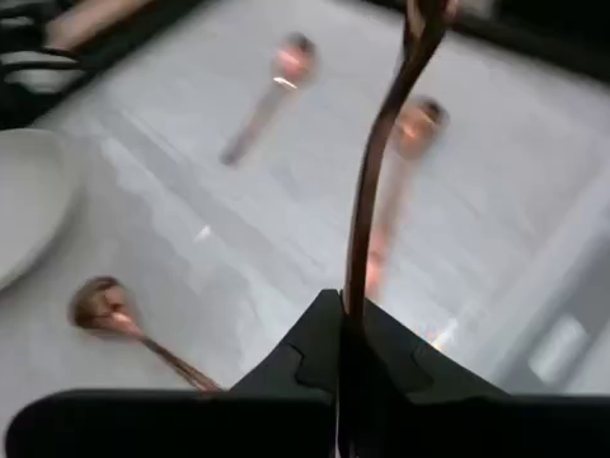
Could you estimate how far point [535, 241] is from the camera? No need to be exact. approx. 27 cm
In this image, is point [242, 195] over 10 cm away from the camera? yes
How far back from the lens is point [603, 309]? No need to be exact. approx. 24 cm
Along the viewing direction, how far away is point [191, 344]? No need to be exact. approx. 28 cm
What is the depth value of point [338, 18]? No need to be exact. approx. 46 cm
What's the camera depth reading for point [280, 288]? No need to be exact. approx. 29 cm
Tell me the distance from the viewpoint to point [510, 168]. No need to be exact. approx. 31 cm
